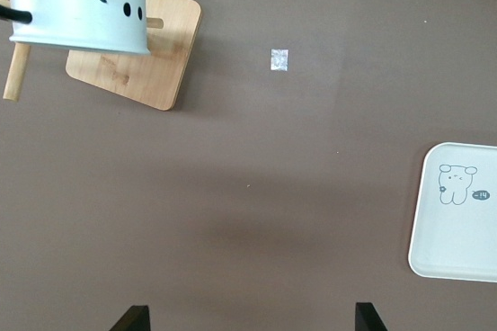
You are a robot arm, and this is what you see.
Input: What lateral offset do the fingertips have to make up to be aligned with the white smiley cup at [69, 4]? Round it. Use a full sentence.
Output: The arm's lateral step to align the jaws with the white smiley cup at [69, 4] is 13 cm to the left.
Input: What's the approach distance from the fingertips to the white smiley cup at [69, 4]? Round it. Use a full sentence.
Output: Projected onto the approach axis, the distance from the fingertips to the white smiley cup at [69, 4] comes to 8 cm.
